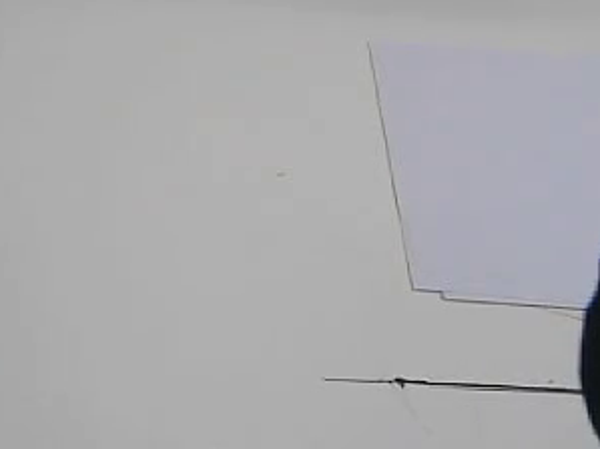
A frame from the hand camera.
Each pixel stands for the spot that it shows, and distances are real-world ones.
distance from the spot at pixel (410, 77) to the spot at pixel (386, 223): 13.2 cm.
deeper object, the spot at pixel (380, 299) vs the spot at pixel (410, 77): The spot at pixel (410, 77).
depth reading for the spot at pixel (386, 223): 44.8 cm.
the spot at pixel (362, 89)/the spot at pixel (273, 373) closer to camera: The spot at pixel (273, 373).
